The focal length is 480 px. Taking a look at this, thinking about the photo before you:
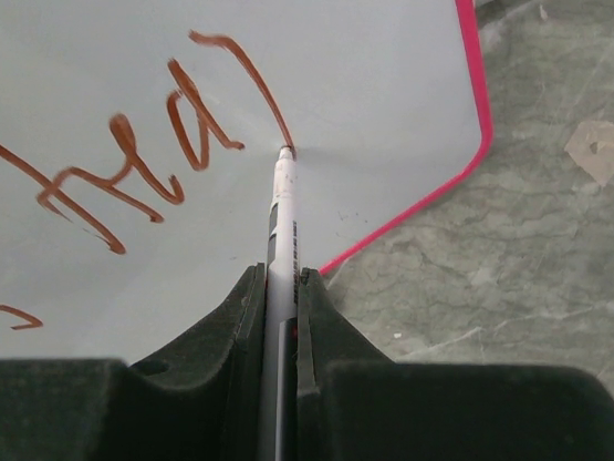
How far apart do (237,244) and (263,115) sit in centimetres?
6.9

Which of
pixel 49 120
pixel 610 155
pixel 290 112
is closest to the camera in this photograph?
pixel 49 120

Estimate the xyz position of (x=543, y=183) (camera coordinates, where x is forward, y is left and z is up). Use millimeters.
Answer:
(269, -133, 26)

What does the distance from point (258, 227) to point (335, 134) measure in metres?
0.05

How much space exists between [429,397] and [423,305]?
0.834 ft

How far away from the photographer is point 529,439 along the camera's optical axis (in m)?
0.03

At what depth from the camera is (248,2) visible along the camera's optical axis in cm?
13.1

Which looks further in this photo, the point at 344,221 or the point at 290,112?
the point at 344,221

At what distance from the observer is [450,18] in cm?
16.5

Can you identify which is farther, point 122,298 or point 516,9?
point 516,9

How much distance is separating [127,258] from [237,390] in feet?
0.43

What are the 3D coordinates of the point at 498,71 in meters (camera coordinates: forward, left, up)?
(0.273, -0.110, 0.091)

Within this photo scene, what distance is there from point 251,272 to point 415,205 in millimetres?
141

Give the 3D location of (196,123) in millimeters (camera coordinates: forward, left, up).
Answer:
(155, 36, 35)

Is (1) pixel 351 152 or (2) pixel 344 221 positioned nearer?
(1) pixel 351 152

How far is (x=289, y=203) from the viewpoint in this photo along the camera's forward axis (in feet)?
0.53

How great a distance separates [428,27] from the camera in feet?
0.54

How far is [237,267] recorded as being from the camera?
227mm

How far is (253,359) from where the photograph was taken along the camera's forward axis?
0.319 feet

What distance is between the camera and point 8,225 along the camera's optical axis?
15.4 cm

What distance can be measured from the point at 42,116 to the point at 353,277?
0.19 meters

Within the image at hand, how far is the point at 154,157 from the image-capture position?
0.519 ft

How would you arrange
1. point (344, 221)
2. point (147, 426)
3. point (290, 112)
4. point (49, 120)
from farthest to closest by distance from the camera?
point (344, 221)
point (290, 112)
point (49, 120)
point (147, 426)
